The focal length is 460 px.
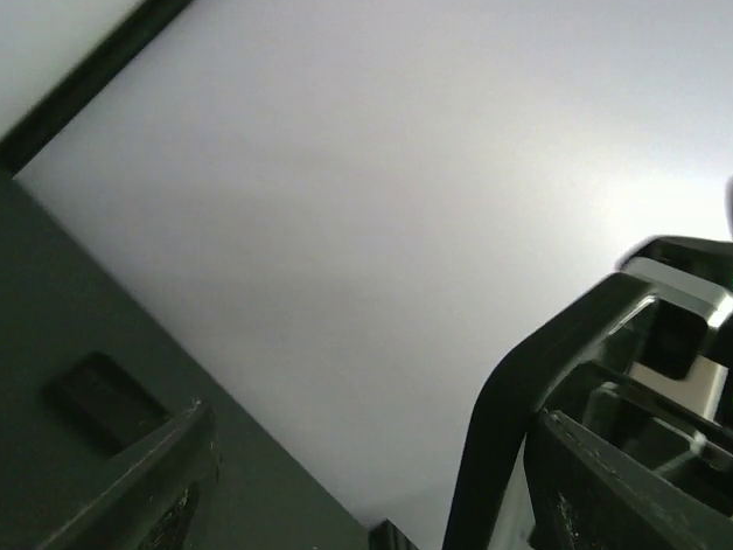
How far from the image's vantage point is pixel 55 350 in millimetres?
389

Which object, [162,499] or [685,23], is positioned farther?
[685,23]

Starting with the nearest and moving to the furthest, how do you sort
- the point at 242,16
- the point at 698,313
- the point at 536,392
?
the point at 536,392 → the point at 698,313 → the point at 242,16

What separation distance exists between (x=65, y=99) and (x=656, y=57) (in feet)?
2.528

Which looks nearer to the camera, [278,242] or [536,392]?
[536,392]

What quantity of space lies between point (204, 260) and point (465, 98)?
40.7 cm

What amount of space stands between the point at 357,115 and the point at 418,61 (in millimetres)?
105

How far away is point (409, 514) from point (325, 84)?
61.8 centimetres

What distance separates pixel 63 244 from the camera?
1.692 ft

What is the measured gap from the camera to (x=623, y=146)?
2.031 feet

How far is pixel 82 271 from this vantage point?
0.507 meters

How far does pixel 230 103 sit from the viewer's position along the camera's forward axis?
23.44 inches

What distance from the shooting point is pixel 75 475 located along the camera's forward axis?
1.045 feet

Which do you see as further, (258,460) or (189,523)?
(258,460)

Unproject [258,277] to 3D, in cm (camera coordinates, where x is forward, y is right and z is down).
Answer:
(62.1, -14.5, 0.3)

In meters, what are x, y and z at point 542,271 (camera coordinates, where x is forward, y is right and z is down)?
(0.643, 0.247, -0.005)

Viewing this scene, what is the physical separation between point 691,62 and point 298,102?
20.87 inches

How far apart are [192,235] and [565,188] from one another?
50.9 centimetres

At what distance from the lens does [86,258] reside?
0.533 m

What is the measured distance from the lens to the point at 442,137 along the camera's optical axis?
611mm

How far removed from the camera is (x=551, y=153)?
61.8cm

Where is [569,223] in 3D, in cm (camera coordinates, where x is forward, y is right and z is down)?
(63.4, 28.1, -7.1)

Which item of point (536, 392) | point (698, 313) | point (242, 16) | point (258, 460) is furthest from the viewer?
point (242, 16)
